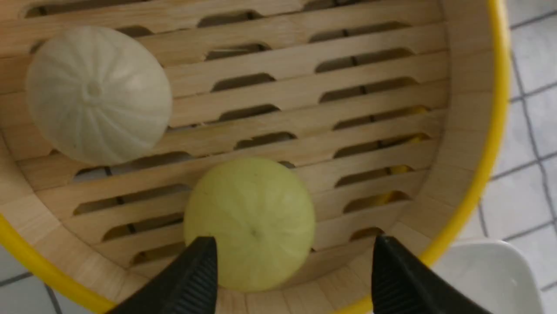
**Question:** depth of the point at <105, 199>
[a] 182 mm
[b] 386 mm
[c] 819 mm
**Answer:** a

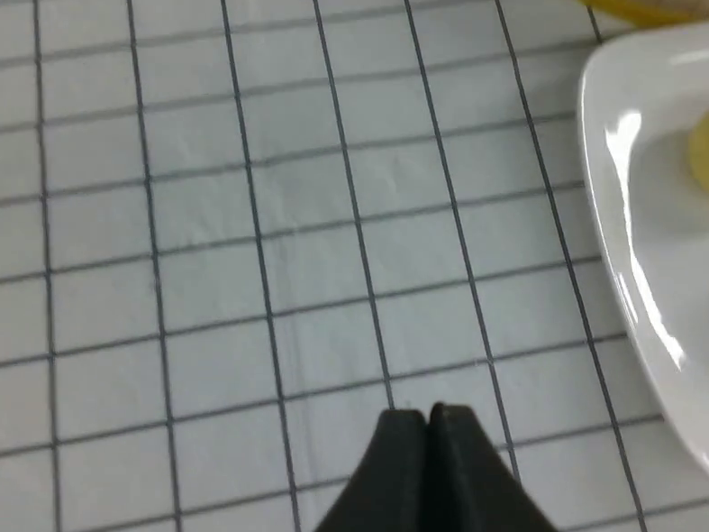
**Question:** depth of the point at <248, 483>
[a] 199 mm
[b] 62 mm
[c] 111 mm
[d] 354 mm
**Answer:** d

